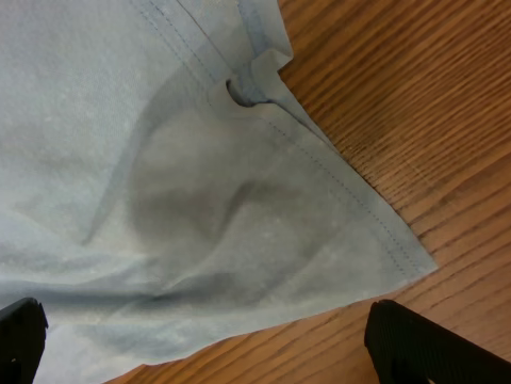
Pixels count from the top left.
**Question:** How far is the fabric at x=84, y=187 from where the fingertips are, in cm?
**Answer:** 11.9 centimeters

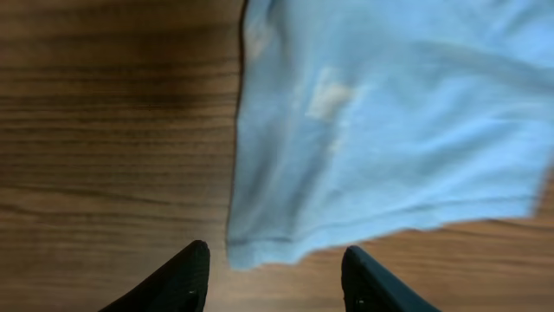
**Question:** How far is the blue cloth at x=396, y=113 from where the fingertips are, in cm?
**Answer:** 9.6 centimeters

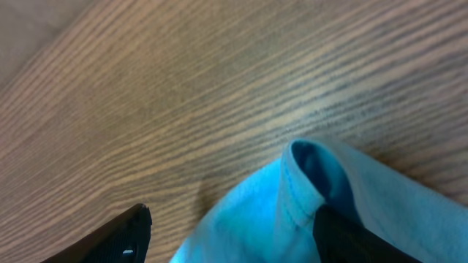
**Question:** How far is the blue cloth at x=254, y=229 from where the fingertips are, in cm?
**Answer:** 2.4 centimeters

